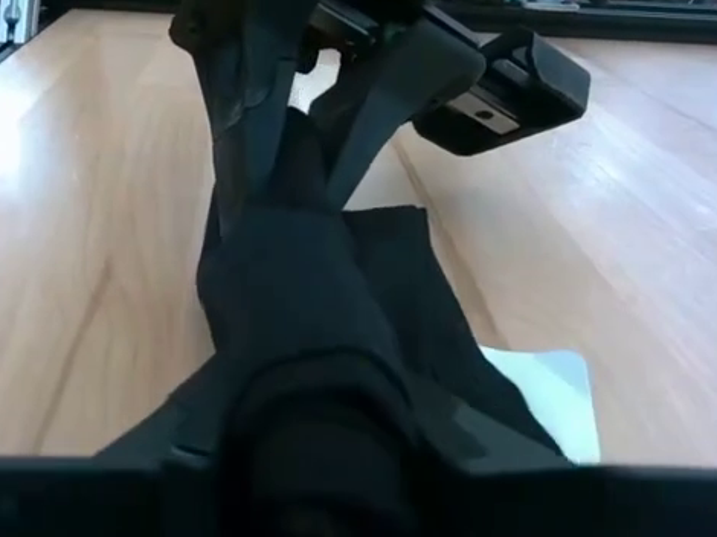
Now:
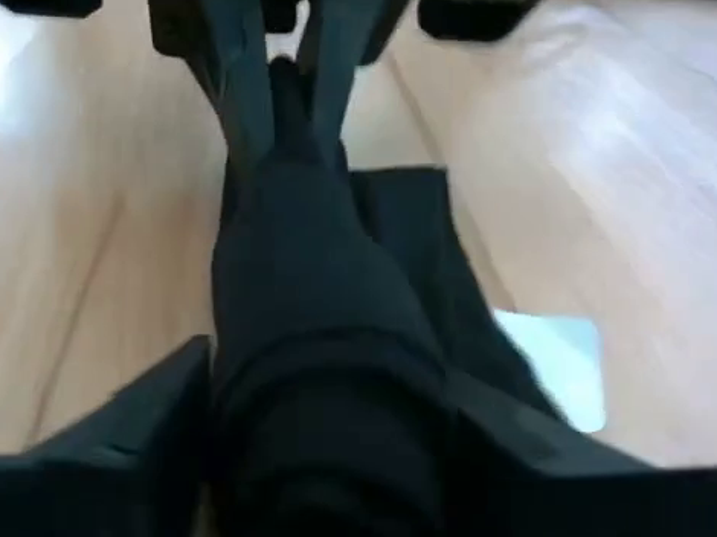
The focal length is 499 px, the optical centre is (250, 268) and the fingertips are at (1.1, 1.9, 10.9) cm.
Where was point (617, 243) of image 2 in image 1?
[617, 289]
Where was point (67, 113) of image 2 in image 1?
[61, 181]
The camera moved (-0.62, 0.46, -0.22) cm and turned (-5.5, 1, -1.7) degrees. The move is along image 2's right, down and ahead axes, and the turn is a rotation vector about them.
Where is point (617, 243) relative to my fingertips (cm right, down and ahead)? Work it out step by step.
In image 1: (617, 289)
Lens distortion: small
Corrected for the turn = (617, 289) rotated by (5.5, -1, 1.7) degrees = (604, 252)
Parallax in x = 604 - 617 = -13 px
Pixels from centre = 604 - 250 = 354 px
Depth = (focal length × move right - pixels from centre × move ahead) / parallax = (499 × (-0.62) - 354 × (-0.22)) / (-13) = (-309.38 - (-77.88)) / (-13) = -231.5 / (-13) = 17.8 cm
Right of the camera = (x - centre x) × depth / focal length = (617 - 250) × 17.8 / 499 = 13.1 cm
Down from the camera = (y - centre y) × depth / focal length = (243 - 268) × 17.8 / 499 = -0.9 cm
Offset = (right, down, depth) - fingertips = (13.1, -0.9, 17.8) - (1.1, 1.9, 10.9) = (12.0, -2.8, 6.9) cm
Between the fingers? no
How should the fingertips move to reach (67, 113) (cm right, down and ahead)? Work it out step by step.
In image 1: (61, 181)
Lens distortion: small
Corrected for the turn = (61, 181) rotated by (5.5, -1, 1.7) degrees = (50, 124)
Parallax in x = 50 - 67 = -17 px
Pixels from centre = 50 - 250 = -200 px
Depth = (focal length × move right - pixels from centre × move ahead) / parallax = (499 × (-0.62) - (-200) × (-0.22)) / (-17) = (-309.38 - 44) / (-17) = -353.38 / (-17) = 20.8 cm
Right of the camera = (x - centre x) × depth / focal length = (67 - 250) × 20.8 / 499 = -7.6 cm
Down from the camera = (y - centre y) × depth / focal length = (113 - 268) × 20.8 / 499 = -6.5 cm
Offset = (right, down, depth) - fingertips = (-7.6, -6.5, 20.8) - (1.1, 1.9, 10.9) = (-8.7, -8.4, 9.9) cm
Between the fingers? no
